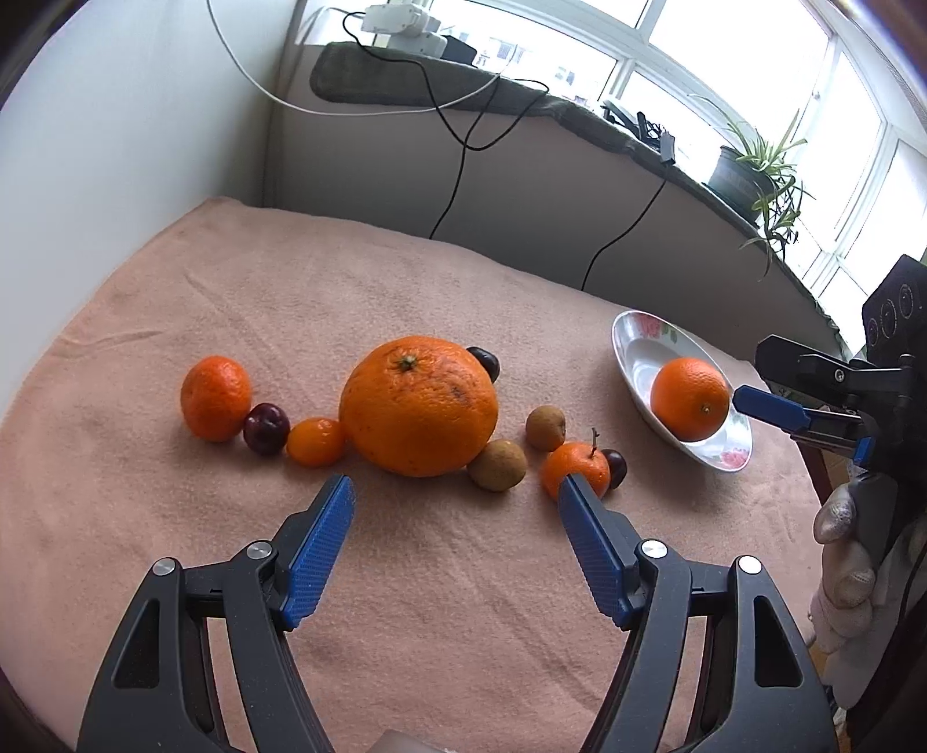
Operator: If the photo were cut vertically halfway between the dark grape at (265, 432) and the large orange at (420, 409), would the large orange at (420, 409) be on the left or right piece?
Robot: Right
Operator: Where would you grab the white plate at (645, 341), its left or right side, to pull it out toward the nearest side edge of the image?
Robot: Right
Operator: Should the robot plan a narrower path for the large orange at (420, 409) than for the dark grape at (265, 432)?
Robot: No
Operator: Suppose a coordinate system puts the dark grape at (265, 432) at a higher x than the large orange at (420, 409). Toward which image side, right or left, does x increase?
Robot: Left
Operator: If told to leave out the wider object, which of the dark grape at (265, 432) or the large orange at (420, 409) would you keep?
Robot: The dark grape
